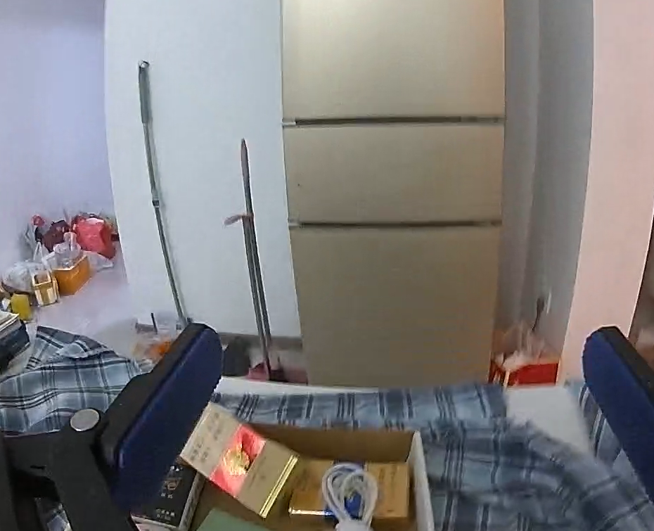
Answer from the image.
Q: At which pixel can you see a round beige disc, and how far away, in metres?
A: not in this picture
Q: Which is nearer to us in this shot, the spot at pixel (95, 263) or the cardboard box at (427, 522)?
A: the cardboard box at (427, 522)
